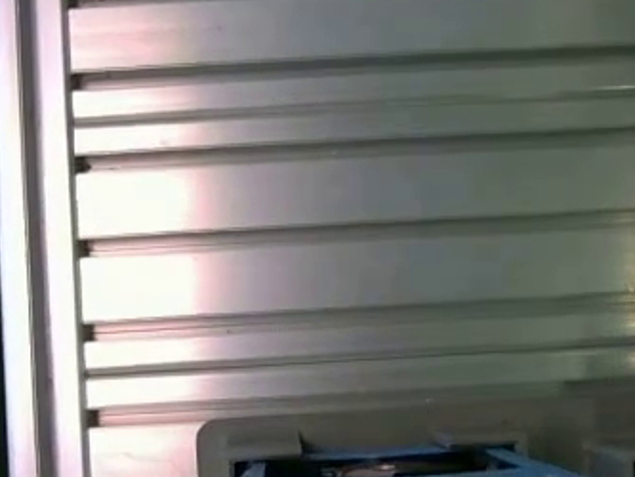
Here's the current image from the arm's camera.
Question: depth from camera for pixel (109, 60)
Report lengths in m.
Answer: 0.37 meters

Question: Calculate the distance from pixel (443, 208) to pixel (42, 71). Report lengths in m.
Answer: 0.20 meters

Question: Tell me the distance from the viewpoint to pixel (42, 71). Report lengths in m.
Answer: 0.37 meters

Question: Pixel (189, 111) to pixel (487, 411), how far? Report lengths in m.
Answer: 0.20 meters

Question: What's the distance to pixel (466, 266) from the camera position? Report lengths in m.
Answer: 0.36 meters

